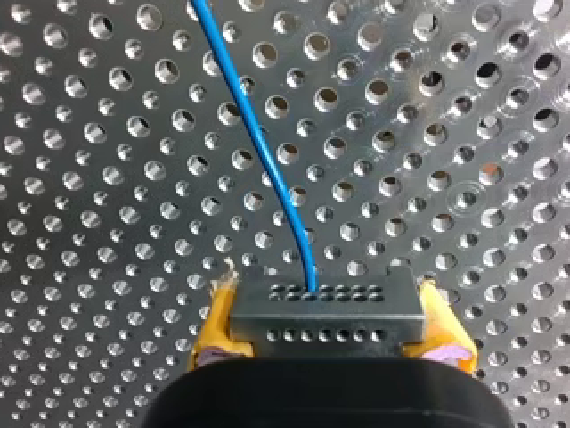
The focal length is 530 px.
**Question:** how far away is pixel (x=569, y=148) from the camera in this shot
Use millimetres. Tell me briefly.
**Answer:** Roughly 203mm from the viewpoint.

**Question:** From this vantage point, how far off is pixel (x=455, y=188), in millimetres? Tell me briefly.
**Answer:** Estimated at 218mm.

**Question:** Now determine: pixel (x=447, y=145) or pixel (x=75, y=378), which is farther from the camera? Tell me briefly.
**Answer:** Farther: pixel (x=75, y=378)

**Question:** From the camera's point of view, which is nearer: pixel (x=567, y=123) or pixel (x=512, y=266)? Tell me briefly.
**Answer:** Looks like pixel (x=567, y=123).

